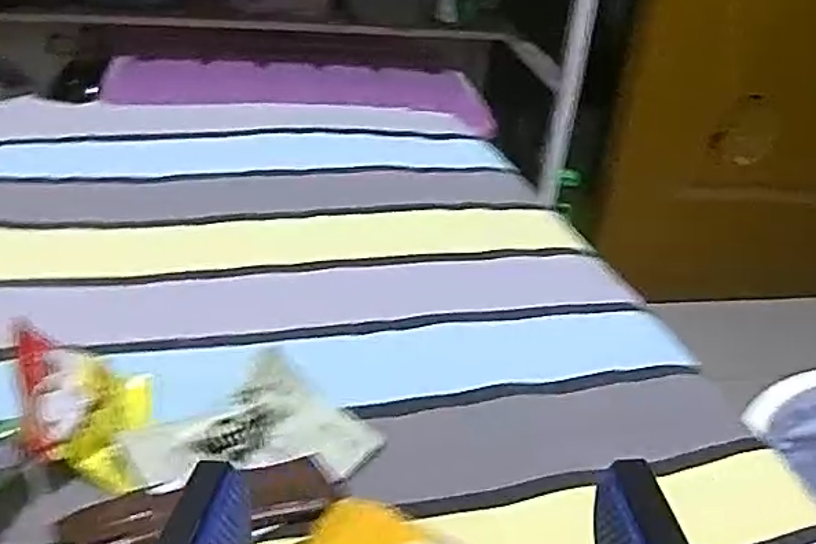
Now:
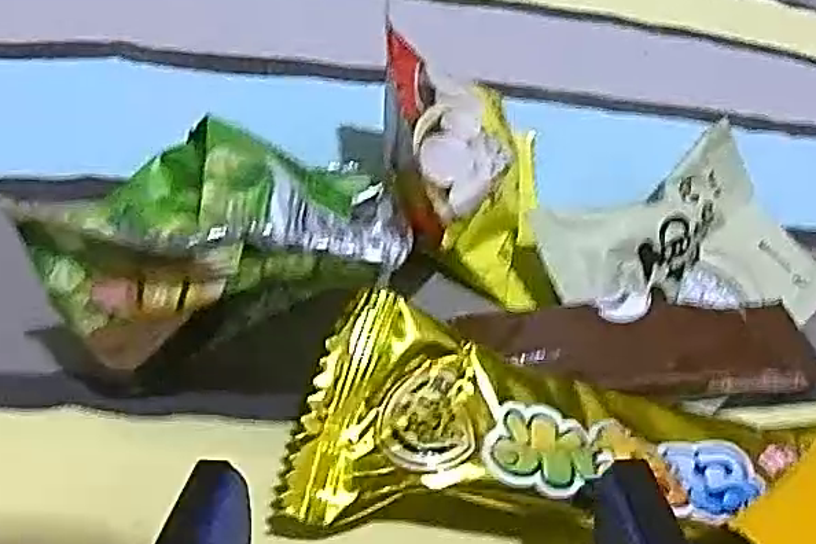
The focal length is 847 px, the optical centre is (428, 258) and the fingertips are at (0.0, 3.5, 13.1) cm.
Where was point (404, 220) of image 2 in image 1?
[22, 447]
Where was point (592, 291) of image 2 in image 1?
[160, 475]
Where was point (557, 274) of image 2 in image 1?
[143, 467]
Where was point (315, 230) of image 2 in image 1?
out of view
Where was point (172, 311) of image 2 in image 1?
out of view
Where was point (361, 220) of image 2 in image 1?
out of view
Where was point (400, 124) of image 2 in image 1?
[27, 389]
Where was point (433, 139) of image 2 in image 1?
[46, 396]
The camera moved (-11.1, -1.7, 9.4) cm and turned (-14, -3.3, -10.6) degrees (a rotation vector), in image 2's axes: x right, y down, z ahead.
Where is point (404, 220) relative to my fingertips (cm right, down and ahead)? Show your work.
Match in image 1: (22, 447)
Lens distortion: too large to triangulate
Depth by eye ≈ 15.9 cm
Right of the camera = (x − centre x) × depth / focal length = (404 − 428) × 15.9 / 847 = -0.5 cm
Down from the camera = (y − centre y) × depth / focal length = (220 − 258) × 15.9 / 847 = -0.7 cm
Offset = (right, down, depth) − fingertips = (-0.5, -0.7, 15.9) − (0.0, 3.5, 13.1) = (-0.5, -4.2, 2.8) cm
Would the fingertips close on that exact spot? no
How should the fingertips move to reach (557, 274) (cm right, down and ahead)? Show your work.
Match in image 1: (143, 467)
Lens distortion: too large to triangulate
Depth by eye ≈ 17.2 cm
Right of the camera = (x − centre x) × depth / focal length = (557 − 428) × 17.2 / 847 = 2.6 cm
Down from the camera = (y − centre y) × depth / focal length = (274 − 258) × 17.2 / 847 = 0.3 cm
Offset = (right, down, depth) − fingertips = (2.6, 0.3, 17.2) − (0.0, 3.5, 13.1) = (2.6, -3.2, 4.1) cm
Would the fingertips close on that exact spot? no
